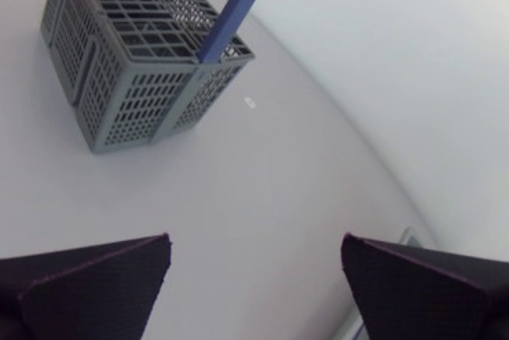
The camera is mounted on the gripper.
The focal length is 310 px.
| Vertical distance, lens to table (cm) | 25.1 |
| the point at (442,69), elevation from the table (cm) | 23.7 |
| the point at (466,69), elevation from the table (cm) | 28.0 |
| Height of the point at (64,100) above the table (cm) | 0.0 |
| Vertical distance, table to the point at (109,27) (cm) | 11.8 |
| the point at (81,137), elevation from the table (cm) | 0.0 |
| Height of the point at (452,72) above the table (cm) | 25.1 |
